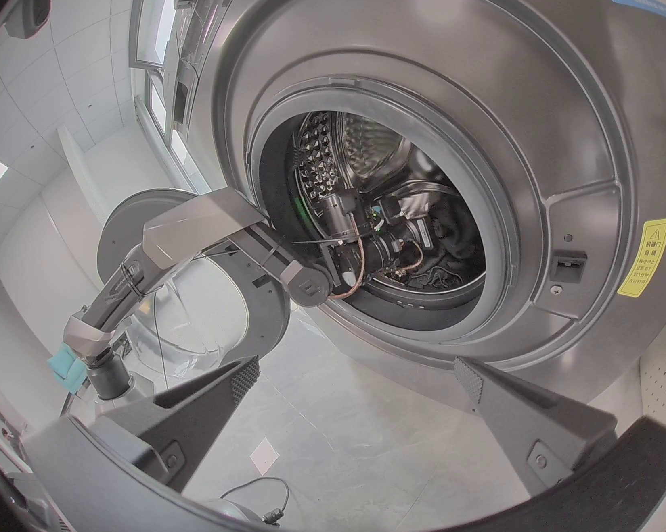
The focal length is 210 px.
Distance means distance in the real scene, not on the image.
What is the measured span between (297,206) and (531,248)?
1.049ft

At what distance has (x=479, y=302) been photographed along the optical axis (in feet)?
0.493

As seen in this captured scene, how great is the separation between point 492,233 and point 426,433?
50.7 centimetres

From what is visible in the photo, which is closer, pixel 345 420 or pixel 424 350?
pixel 424 350

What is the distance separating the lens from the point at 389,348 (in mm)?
336

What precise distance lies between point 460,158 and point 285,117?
0.441ft

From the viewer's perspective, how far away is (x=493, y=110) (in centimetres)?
6.5

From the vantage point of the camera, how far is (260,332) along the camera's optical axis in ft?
1.417

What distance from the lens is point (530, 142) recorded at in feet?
0.205

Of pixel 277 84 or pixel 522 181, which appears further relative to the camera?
pixel 277 84

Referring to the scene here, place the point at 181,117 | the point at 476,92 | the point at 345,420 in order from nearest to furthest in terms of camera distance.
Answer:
1. the point at 476,92
2. the point at 181,117
3. the point at 345,420

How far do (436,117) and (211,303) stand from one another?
0.406 m

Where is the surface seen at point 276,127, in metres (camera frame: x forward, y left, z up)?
(0.158, 0.051, 0.120)

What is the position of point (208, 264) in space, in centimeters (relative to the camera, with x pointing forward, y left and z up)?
(34.1, 21.8, 0.0)

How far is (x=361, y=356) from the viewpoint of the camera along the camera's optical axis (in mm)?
534

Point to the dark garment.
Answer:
(452, 234)

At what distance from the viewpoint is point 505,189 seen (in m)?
0.086

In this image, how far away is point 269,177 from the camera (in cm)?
25.9
